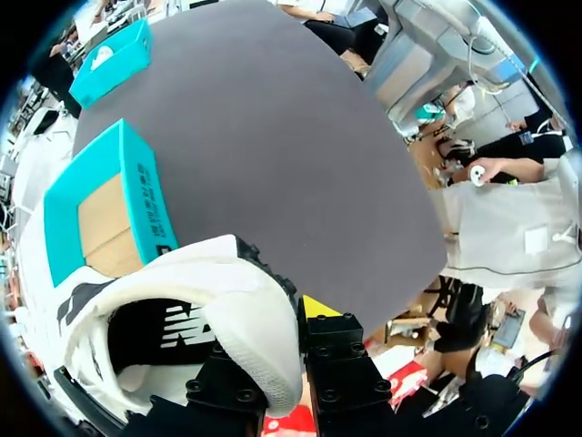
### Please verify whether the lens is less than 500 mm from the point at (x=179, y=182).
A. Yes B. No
A

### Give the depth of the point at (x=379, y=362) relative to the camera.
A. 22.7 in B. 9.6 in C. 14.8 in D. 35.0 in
D

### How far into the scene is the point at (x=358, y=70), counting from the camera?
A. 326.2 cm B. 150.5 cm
B

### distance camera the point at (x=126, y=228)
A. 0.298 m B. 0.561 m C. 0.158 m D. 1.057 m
A

